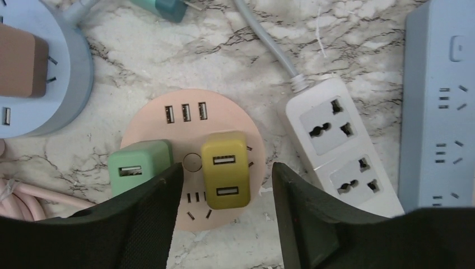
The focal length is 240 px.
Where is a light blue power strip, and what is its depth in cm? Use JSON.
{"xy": [437, 135], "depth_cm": 18.4}
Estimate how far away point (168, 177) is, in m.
0.12
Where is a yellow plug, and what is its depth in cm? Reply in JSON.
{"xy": [224, 147], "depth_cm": 13.4}
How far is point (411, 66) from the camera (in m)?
0.19
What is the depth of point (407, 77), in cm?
19.8
